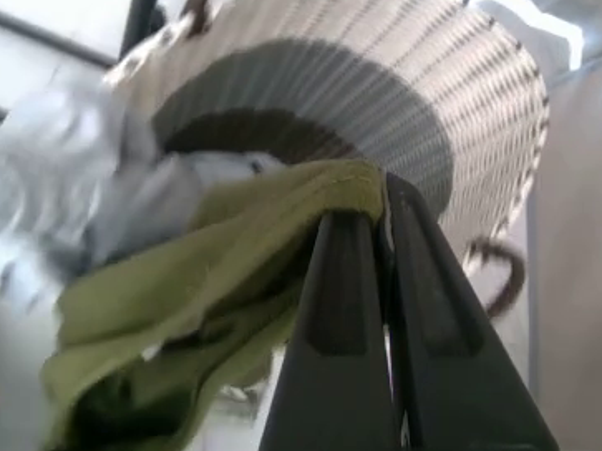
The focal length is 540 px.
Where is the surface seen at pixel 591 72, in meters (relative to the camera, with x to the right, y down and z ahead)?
(0.613, -0.324, 1.084)

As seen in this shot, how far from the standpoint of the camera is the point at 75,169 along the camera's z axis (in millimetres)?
331

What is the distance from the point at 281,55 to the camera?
620 mm

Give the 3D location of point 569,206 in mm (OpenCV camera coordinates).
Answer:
(525, -37, 1018)

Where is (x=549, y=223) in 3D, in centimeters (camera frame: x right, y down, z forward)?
(49.9, -0.5, 104.9)

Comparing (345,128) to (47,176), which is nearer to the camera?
(47,176)

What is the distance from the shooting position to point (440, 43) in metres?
0.595

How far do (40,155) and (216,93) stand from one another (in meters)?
0.352

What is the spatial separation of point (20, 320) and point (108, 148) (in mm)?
466

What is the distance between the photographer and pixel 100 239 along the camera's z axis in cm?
35.0

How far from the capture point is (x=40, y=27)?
2.639 ft

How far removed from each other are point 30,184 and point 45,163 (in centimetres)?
1.5

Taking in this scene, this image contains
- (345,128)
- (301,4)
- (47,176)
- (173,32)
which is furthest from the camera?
(345,128)

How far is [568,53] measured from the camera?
1272mm

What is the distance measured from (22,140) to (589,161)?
100.9 centimetres

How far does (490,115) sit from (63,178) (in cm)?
48.5

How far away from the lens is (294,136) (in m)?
0.799

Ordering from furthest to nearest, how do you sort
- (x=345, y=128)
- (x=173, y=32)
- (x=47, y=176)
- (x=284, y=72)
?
(x=345, y=128), (x=284, y=72), (x=173, y=32), (x=47, y=176)

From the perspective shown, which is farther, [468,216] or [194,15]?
[468,216]

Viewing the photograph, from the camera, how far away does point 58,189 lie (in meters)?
0.324

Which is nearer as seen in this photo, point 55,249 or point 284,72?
point 55,249

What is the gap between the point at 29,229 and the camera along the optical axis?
325mm

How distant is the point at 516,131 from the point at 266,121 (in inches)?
13.71
